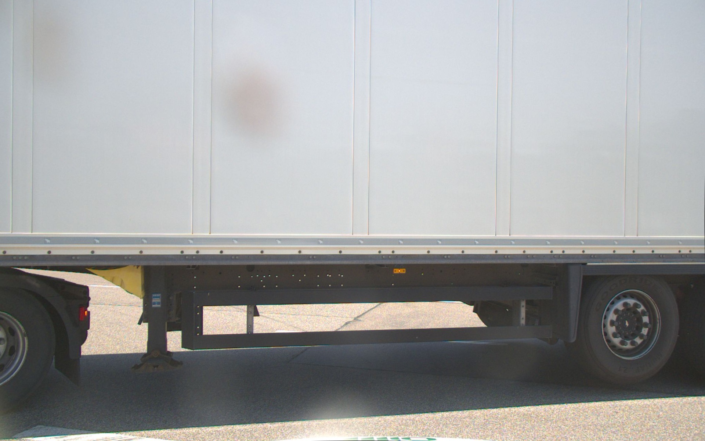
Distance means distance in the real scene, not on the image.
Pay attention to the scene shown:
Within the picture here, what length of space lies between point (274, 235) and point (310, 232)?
29 centimetres

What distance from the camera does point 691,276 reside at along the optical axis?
19.3ft

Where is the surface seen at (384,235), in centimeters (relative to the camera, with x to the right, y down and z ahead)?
(22, 15, 500)

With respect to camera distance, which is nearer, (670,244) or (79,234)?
(79,234)

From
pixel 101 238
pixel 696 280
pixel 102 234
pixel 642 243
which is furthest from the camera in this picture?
pixel 696 280

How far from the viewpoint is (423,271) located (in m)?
4.80

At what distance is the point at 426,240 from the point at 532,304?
1857 mm

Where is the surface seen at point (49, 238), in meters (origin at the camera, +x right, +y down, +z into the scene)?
(-2.19, 0.15, 4.19)

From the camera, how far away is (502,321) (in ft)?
23.9

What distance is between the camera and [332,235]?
194 inches

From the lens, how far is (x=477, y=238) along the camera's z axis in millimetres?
5027

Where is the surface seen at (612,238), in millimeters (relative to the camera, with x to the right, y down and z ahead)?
(2257, 180, 5271)

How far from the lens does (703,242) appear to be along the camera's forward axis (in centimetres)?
524

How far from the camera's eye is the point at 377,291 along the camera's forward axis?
7.20m

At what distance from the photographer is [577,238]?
5.08m

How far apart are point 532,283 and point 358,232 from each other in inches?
67.5

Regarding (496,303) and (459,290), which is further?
(459,290)

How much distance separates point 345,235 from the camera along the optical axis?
4947 millimetres

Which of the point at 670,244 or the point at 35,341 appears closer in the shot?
the point at 35,341

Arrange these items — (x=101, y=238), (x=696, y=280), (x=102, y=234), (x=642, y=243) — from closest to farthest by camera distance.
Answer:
(x=101, y=238), (x=102, y=234), (x=642, y=243), (x=696, y=280)

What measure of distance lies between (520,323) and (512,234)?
2.23 m

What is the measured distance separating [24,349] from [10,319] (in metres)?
0.25

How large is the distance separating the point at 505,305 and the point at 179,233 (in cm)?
392
